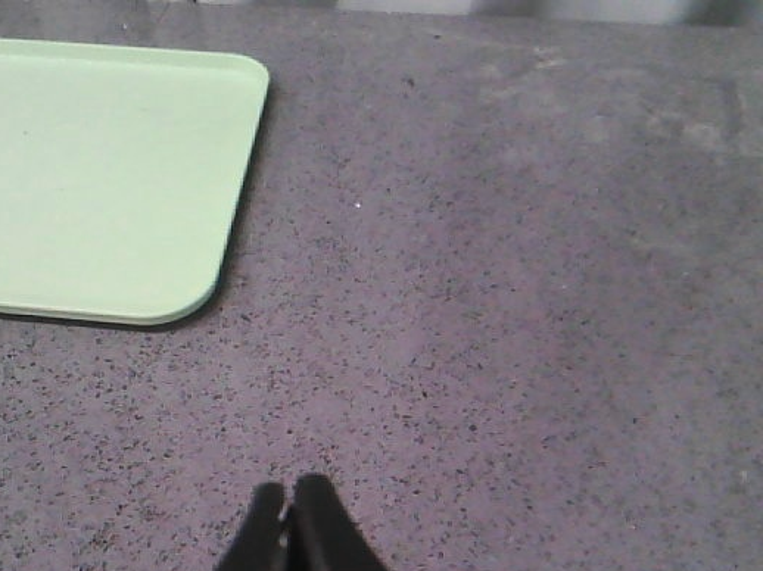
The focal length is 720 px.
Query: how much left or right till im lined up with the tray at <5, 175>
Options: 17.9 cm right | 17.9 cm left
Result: 17.9 cm left
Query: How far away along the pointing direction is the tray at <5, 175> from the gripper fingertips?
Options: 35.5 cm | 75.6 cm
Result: 35.5 cm
